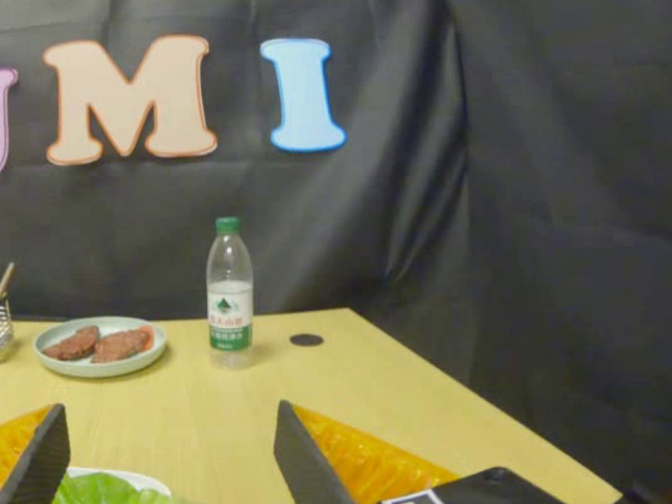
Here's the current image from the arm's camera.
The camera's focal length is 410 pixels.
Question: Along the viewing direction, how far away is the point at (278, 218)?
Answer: around 92.3 cm

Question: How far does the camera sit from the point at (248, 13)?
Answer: around 85.8 cm

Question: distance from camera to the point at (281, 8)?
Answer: around 88.5 cm

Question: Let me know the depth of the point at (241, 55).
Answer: around 86.7 cm

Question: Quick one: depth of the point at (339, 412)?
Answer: around 46.5 cm

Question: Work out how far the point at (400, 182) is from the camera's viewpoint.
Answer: around 99.0 cm

